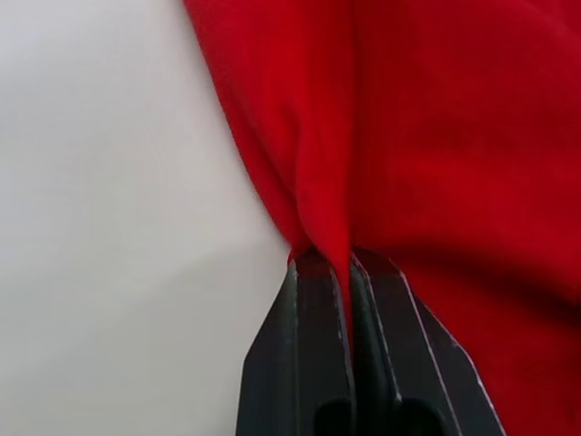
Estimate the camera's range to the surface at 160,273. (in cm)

Somewhere near 9.8 cm.

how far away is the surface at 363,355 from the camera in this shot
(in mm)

Its depth is about 66 mm.

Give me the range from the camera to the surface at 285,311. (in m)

0.068 m from the camera.

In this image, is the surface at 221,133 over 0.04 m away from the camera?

yep

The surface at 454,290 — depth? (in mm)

It's about 91 mm away.

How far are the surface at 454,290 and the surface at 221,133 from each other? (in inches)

Roughly 2.5 in.

